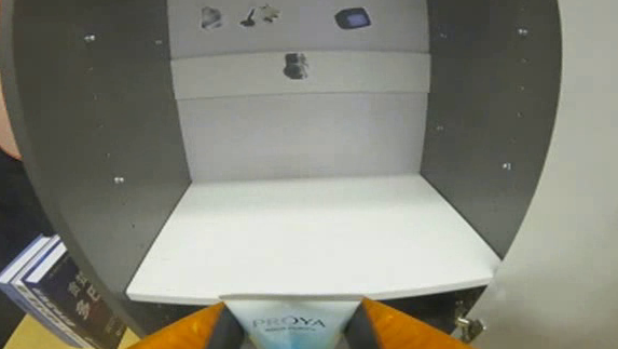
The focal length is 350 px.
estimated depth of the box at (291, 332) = 0.13 m
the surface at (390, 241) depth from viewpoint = 0.38 m
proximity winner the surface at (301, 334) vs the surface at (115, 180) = the surface at (301, 334)
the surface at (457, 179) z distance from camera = 0.41 m
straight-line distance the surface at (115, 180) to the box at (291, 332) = 0.25 m
